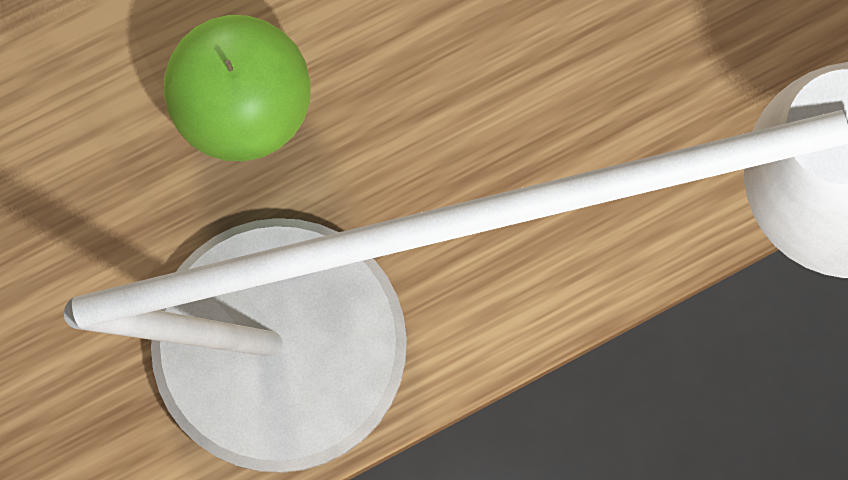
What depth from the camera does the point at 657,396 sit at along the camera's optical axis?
66.27 inches

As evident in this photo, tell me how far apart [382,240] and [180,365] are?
22.4 cm

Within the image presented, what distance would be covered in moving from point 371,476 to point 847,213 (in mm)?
1123

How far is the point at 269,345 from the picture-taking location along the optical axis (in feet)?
2.500

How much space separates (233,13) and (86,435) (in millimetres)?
220

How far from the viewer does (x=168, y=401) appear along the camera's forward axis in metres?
0.774

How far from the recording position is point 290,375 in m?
0.774

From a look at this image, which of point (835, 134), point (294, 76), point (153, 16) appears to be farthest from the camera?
point (153, 16)

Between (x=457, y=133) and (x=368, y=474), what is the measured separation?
0.900 meters

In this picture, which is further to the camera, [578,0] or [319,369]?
[578,0]

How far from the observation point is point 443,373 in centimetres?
79.3

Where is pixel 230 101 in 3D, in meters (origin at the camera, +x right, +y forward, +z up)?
(-0.088, 0.754, 0.063)

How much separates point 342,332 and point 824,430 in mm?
1014

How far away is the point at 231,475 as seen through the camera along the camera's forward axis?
78.3 centimetres

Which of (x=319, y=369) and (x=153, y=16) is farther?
(x=153, y=16)

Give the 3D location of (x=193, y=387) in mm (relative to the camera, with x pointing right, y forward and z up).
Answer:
(-108, 773, -69)

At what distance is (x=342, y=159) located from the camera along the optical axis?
2.667ft

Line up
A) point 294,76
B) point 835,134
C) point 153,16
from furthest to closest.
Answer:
point 153,16 > point 294,76 > point 835,134

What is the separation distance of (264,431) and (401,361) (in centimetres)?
7.2

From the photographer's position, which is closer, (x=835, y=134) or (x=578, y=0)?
(x=835, y=134)

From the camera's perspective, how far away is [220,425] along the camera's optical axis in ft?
2.525

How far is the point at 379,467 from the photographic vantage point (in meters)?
1.667

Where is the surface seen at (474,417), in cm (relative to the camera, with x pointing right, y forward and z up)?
(5.1, 167.8, -18.0)
